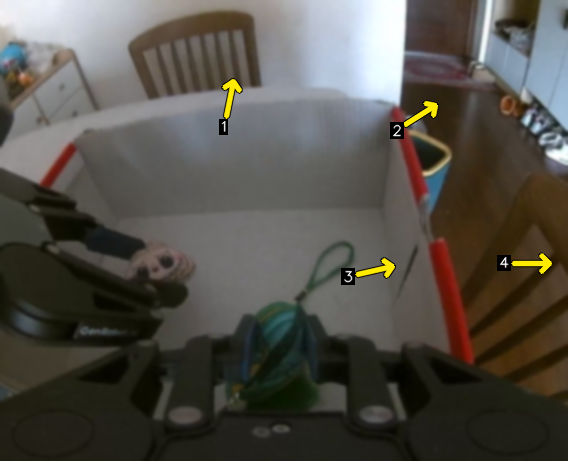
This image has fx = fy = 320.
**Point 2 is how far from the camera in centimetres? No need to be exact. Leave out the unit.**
181

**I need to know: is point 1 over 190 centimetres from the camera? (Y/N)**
N

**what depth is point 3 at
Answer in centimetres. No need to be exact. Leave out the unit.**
24

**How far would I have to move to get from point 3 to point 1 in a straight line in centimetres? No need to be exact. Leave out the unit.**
104

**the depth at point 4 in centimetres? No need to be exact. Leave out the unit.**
29

